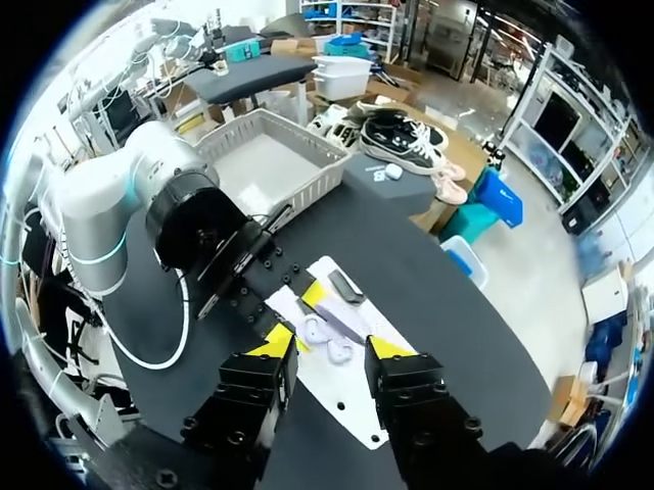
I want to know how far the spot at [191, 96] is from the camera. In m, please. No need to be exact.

Approximately 1.89 meters.

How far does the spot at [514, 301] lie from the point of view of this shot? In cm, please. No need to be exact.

Approximately 109 centimeters.

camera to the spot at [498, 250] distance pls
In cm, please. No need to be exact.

Approximately 126 centimeters.

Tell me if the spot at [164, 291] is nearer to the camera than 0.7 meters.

Yes.

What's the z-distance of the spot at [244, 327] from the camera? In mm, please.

Approximately 314 millimeters.

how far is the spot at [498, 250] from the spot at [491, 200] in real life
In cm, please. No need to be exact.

Approximately 54 centimeters.

